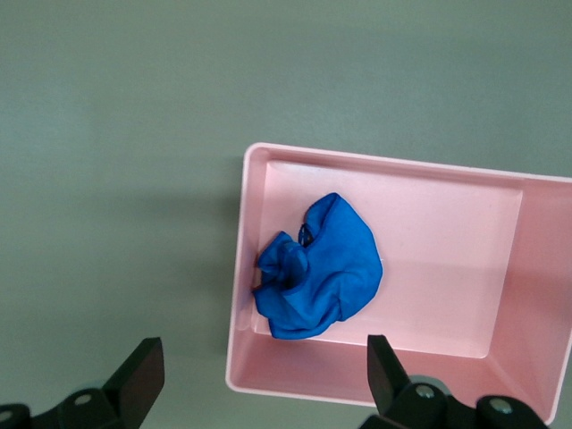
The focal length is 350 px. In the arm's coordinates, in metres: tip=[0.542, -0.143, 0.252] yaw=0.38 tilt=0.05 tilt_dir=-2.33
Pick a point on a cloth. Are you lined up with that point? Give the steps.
Cloth: pixel (320, 279)
Going straight down, the gripper lands at: (285, 239)
Error right in the picture ≈ 0.040 m
Error up in the picture ≈ -0.044 m
Picture right, in the arm's axes = (cos(yaw), sin(yaw)) = (cos(0.38), sin(0.38)) = (0.929, 0.371)
Picture up, in the arm's axes = (-sin(yaw), cos(yaw)) = (-0.371, 0.929)
Move = error right × picture right + error up × picture up = 0.040 × (0.929, 0.371) + (-0.044) × (-0.371, 0.929) = (0.053, -0.026) m
Goal = tip + move = (0.542, -0.143) + (0.053, -0.026) = (0.595, -0.169) m
Distance to move = √(0.053² + (-0.026)²) = 0.059 m
Lined up (within 0.02 m)? 0.059 ≥ 0.02, so no
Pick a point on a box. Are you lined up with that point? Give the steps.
Box: pixel (471, 304)
Going straight down, the gripper lands at: (285, 239)
Error right in the picture ≈ 0.227 m
Error up in the picture ≈ -0.087 m
Picture right, in the arm's axes = (cos(yaw), sin(yaw)) = (cos(0.38), sin(0.38)) = (0.929, 0.371)
Picture up, in the arm's axes = (-sin(yaw), cos(yaw)) = (-0.371, 0.929)
Move = error right × picture right + error up × picture up = 0.227 × (0.929, 0.371) + (-0.087) × (-0.371, 0.929) = (0.243, 0.003) m
Goal = tip + move = (0.542, -0.143) + (0.243, 0.003) = (0.785, -0.140) m
Distance to move = √(0.243² + 0.003²) = 0.243 m
Lined up (within 0.02 m)? 0.243 ≥ 0.02, so no
